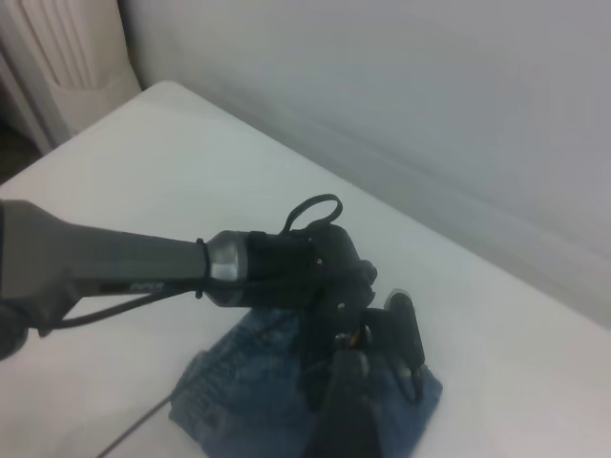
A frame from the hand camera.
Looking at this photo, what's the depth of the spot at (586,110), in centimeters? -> Close to 64.5 cm.
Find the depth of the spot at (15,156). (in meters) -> Approximately 2.372 m.
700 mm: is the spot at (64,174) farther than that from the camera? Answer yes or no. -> Yes
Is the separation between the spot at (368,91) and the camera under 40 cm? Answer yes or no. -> No
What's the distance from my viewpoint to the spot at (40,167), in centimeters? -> It's roughly 97.2 cm from the lens.
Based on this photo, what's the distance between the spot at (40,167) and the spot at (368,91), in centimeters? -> roughly 55.3 cm
